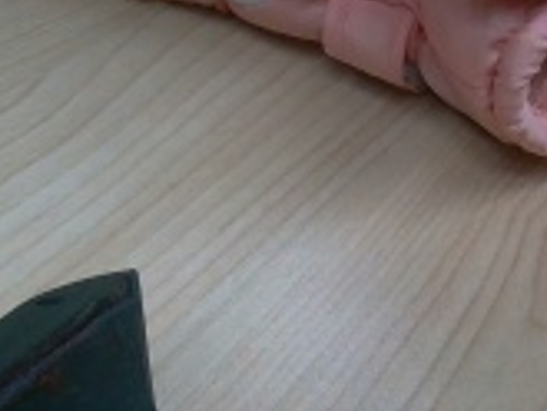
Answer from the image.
> Can you tell how far the point at x=140, y=177 is from the camera, in cm?
16.5 cm
> Depth estimate for the point at x=107, y=323, please. (in cm)
7.8 cm
> How far away from the viewer does the point at x=485, y=309 sit, in cm?
13.1 cm
> What depth would a depth sensor at the camera report for the point at x=532, y=316, in cm?
12.9 cm
> If I'm looking through this camera, how far away is the point at x=363, y=48, in cm?
17.1 cm
> camera to the point at x=528, y=203 distance pls
(in cm)
14.8 cm
